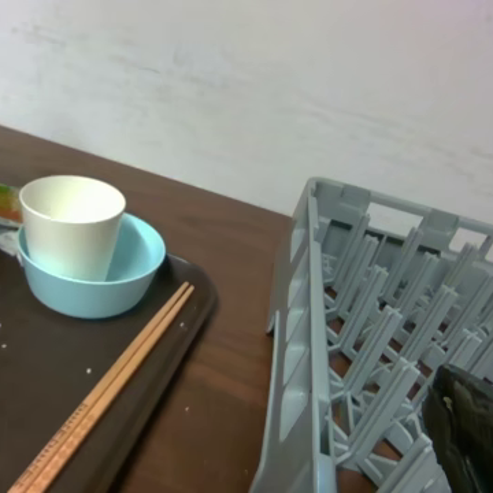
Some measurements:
Which half of the photo should I crop off to remove the white cup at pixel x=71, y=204, left or right? Return JSON.

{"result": "left"}

Judging by the camera image, is 'the gripper is not to the right of the white cup' true or false? Return JSON.

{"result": "false"}

If an object sitting exactly at the photo's centre swapped places with the light-blue bowl at pixel x=81, y=299, which way would that object move, right or left? Return JSON.

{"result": "left"}

